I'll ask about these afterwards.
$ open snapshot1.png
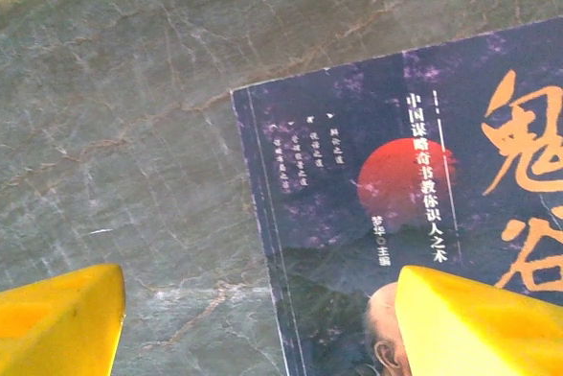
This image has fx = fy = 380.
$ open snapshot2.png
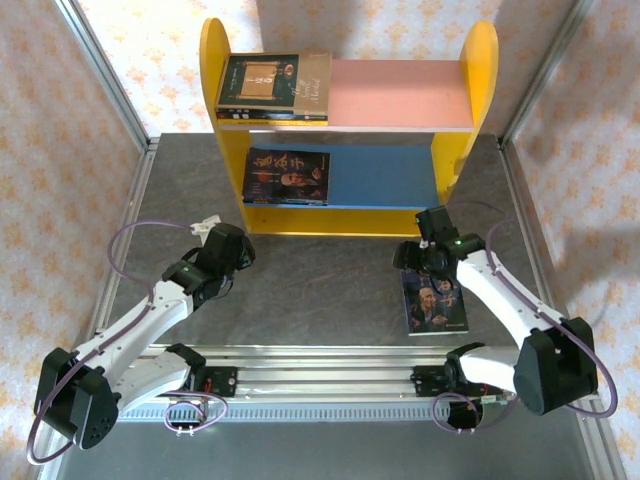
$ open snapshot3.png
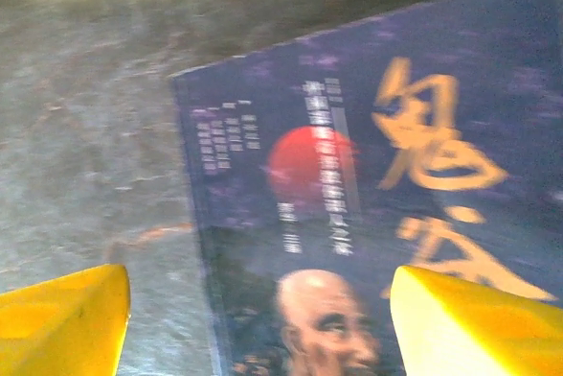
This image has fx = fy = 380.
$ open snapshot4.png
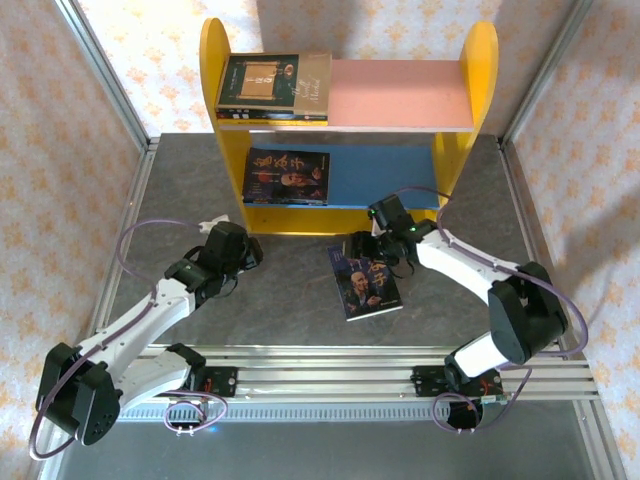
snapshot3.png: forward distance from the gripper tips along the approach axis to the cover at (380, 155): 5 cm.
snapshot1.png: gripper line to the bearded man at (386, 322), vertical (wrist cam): 6 cm down.
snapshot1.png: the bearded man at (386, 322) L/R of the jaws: Right.
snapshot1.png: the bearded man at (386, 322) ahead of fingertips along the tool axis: 4 cm.
